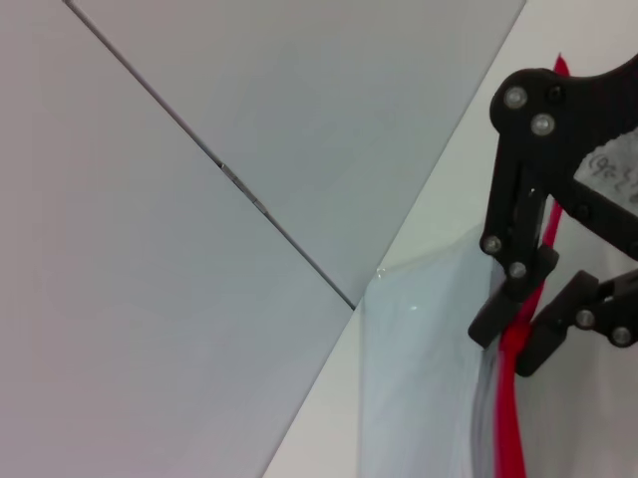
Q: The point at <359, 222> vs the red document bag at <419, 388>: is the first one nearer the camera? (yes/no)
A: no
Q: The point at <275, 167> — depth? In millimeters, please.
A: 420 mm
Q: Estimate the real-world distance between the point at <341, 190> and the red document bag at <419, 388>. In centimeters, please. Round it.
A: 16 cm
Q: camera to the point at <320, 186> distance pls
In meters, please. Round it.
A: 0.45 m
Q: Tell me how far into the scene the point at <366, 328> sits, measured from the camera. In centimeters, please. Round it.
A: 47 cm
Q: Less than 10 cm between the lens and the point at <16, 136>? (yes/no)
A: no
